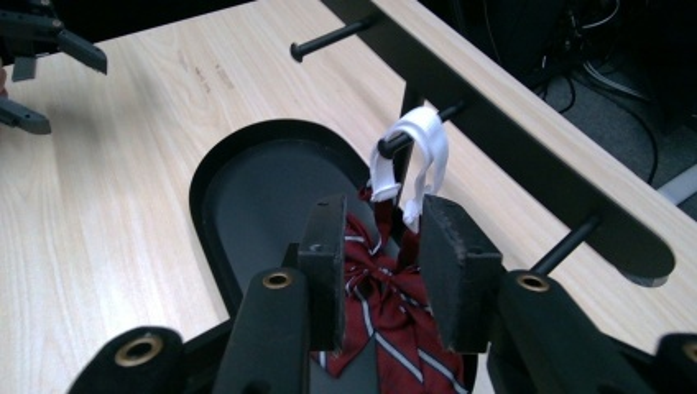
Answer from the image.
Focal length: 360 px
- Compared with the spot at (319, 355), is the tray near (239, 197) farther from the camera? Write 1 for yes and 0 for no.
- 1
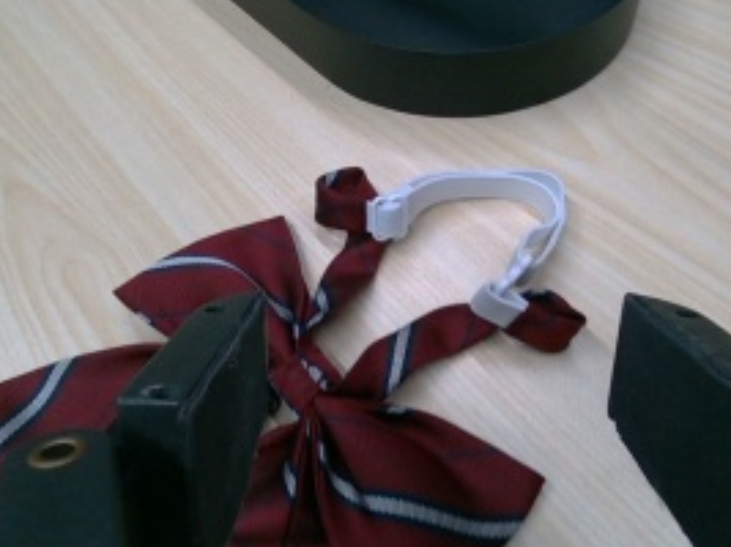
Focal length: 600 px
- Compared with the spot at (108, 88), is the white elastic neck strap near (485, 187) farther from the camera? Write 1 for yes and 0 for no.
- 0
